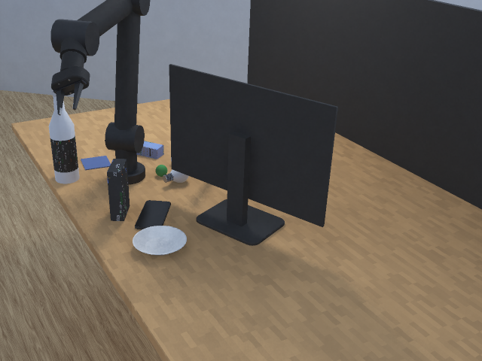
depth from camera for the bulb at (175, 177)
=> 1.84 meters
I'm trying to tell which is farther from the camera, the plate at (159, 240) or the tile at (96, 162).
=> The tile
does the bottle at (63, 146) sit closer to the lens than the surface at (41, 179) does
(yes/no)
=> Yes
